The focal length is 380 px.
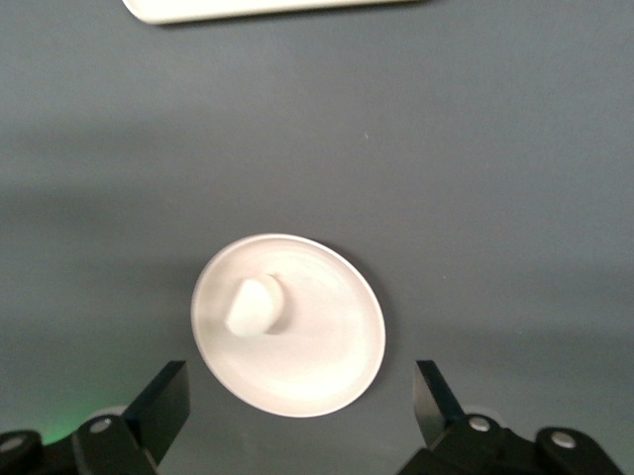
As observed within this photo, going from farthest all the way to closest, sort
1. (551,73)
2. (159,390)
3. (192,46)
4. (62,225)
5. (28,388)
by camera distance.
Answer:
(28,388) > (62,225) > (192,46) > (551,73) > (159,390)

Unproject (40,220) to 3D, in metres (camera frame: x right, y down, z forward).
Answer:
(-0.318, -0.021, 0.432)

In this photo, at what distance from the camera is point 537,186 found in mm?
329

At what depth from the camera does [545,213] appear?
0.33 m

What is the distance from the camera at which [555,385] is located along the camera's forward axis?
365 mm

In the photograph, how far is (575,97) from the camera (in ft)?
1.01

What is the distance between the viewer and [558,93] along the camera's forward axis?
0.31m

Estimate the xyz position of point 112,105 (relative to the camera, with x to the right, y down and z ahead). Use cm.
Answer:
(-20.9, -13.5, 38.4)

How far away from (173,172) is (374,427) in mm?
341

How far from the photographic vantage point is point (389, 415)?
1.325 ft

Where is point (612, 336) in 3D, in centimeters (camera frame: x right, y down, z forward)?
(26.6, 8.9, 34.5)

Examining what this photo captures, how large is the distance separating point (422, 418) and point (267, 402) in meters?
0.30

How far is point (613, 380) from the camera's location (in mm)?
354

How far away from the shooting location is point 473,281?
357 millimetres

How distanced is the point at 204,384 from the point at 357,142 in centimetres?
31.7

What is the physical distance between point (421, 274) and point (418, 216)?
5.6 cm

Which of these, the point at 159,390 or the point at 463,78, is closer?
the point at 159,390

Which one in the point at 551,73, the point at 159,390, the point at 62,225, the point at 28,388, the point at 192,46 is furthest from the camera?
the point at 28,388

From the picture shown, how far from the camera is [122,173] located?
0.40 meters

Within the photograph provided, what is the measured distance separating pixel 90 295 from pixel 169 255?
12.0 cm

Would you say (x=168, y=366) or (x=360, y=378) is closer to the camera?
(x=168, y=366)

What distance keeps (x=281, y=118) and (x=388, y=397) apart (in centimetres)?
30.1
